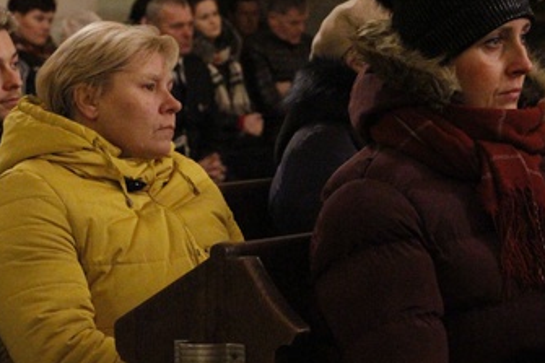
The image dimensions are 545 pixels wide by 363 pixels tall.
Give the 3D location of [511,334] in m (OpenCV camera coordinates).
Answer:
(0.36, 0.23, 4.38)

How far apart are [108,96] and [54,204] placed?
14.0 inches

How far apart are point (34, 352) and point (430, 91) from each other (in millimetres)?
953

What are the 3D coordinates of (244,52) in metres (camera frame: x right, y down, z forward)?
(-0.14, -0.65, 14.56)

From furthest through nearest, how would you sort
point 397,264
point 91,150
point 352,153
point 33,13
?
point 33,13 > point 352,153 > point 91,150 > point 397,264

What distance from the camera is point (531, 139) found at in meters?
4.61

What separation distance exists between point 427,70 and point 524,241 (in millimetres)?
311

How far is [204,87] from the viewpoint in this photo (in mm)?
12983

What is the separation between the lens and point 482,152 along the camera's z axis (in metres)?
4.50

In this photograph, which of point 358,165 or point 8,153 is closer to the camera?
point 358,165

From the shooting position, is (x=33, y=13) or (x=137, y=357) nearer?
(x=137, y=357)

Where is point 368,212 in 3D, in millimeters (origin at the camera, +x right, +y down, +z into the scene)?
(144, 46, 4315)

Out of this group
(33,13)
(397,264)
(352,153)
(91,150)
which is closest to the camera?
(397,264)

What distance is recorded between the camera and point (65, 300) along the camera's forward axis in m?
5.04

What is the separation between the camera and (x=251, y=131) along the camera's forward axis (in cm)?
1322

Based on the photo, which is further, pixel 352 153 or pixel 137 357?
pixel 352 153

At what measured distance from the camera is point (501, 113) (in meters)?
4.54

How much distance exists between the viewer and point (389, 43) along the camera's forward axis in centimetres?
457

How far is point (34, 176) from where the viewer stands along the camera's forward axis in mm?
5213

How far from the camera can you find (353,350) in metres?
4.29

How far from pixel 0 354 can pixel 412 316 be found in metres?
1.39

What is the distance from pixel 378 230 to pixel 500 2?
19.2 inches

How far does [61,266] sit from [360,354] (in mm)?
957
